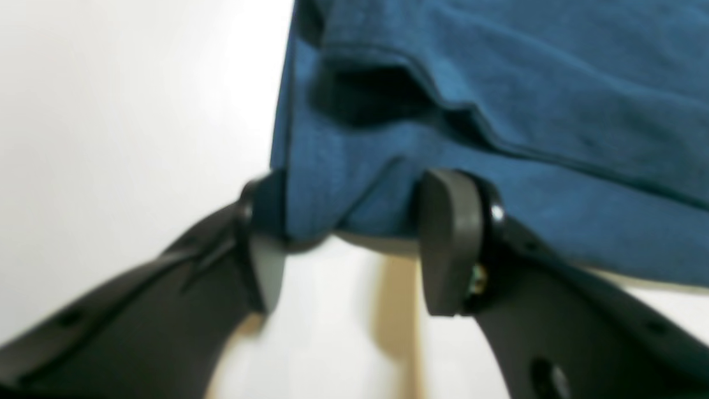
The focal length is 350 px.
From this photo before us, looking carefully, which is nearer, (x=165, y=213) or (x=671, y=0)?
(x=165, y=213)

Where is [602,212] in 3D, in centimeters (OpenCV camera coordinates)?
(10.1, 0.5, 13.9)

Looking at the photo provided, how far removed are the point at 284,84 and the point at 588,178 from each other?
4.99 inches

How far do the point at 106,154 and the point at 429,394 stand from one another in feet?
0.468

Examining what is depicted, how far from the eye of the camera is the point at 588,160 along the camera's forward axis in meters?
0.140

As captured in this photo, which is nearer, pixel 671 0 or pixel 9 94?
pixel 9 94

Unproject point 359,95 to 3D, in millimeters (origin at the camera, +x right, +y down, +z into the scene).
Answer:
(2, -36, 123)

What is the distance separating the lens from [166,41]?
0.123 m

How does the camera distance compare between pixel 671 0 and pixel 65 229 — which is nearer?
pixel 65 229

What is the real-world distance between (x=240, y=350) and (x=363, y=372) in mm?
45

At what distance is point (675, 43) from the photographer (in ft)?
0.540

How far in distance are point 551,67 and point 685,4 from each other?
108 millimetres

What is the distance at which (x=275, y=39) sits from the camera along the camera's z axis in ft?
0.428

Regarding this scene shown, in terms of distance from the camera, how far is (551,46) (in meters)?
0.144

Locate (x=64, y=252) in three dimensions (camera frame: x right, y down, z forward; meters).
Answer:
(-0.093, 0.017, 0.110)

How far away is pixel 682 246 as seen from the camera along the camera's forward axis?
0.144 metres

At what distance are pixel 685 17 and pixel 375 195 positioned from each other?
0.191m

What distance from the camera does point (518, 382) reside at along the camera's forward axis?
7.5 centimetres

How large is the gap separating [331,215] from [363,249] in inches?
0.86

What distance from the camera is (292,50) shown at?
0.129 metres

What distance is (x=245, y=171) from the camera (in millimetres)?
124
